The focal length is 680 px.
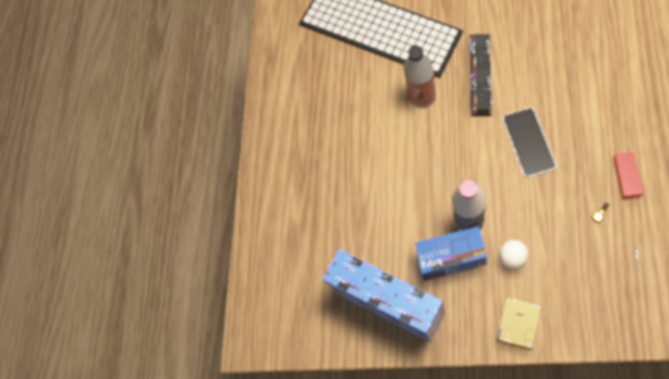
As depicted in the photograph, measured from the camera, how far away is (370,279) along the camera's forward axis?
48.24 inches

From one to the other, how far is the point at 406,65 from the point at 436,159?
215 mm

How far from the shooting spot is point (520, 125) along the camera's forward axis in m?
1.408

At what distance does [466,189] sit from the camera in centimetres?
118.9

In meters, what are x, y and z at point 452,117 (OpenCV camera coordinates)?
(0.255, -0.156, 1.453)

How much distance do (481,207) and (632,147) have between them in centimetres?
39.2

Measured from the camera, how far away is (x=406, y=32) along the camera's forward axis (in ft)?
5.000

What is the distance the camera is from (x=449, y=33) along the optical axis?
150.2cm

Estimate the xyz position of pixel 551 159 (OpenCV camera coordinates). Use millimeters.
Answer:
(450, -62, 1370)

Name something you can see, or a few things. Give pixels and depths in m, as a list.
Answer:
- block (627,176): 1.305 m
- box (518,322): 1.261 m
- ball (514,255): 1.275 m
- phone (529,143): 1.391 m

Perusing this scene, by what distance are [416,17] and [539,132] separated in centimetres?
39.2

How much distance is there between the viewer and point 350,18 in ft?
5.126

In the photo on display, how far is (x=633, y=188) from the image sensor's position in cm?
129.5

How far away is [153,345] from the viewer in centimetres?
211.7

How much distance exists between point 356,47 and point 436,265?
1.824 ft
